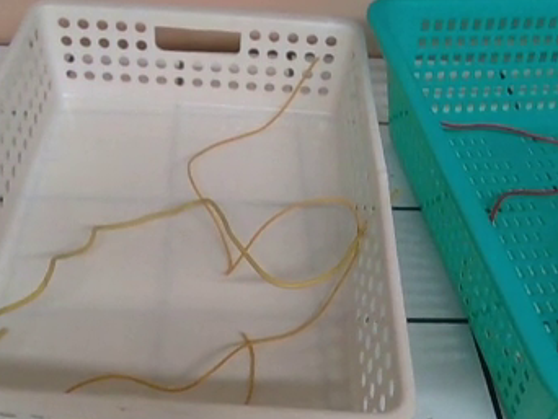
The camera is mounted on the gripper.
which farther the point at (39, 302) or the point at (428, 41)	The point at (428, 41).
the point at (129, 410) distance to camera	0.27m.
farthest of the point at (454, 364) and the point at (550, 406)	The point at (454, 364).
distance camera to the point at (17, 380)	0.36m.
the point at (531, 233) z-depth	0.47m.
